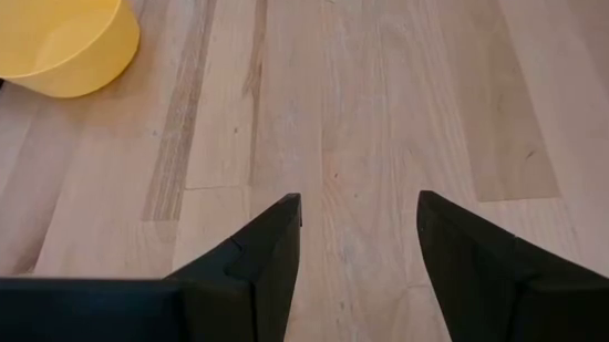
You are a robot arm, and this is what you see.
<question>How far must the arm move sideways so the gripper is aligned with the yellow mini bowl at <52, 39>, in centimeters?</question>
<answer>25.1 left</answer>
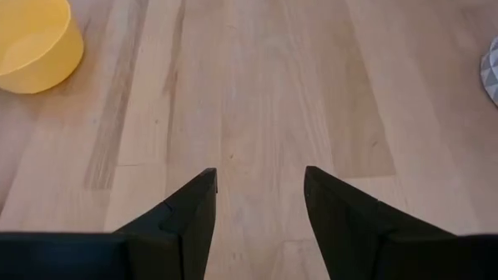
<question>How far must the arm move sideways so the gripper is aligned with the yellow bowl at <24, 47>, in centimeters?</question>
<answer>25.0 left</answer>
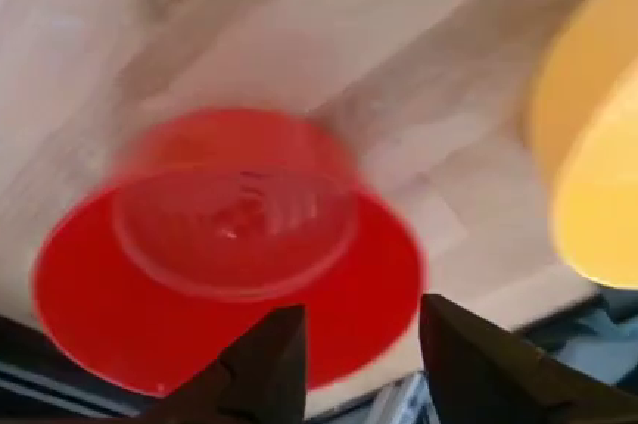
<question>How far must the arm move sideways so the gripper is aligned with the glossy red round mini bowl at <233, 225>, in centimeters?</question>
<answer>4.2 left</answer>
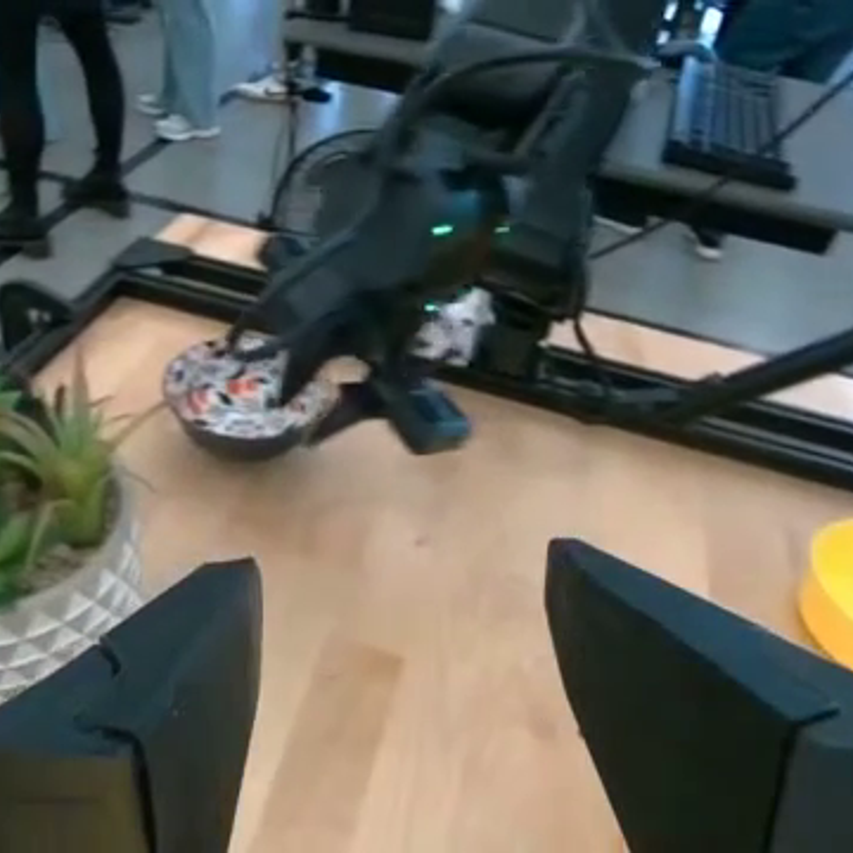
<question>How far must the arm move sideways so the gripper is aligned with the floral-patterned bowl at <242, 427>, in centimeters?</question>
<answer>7.0 left</answer>
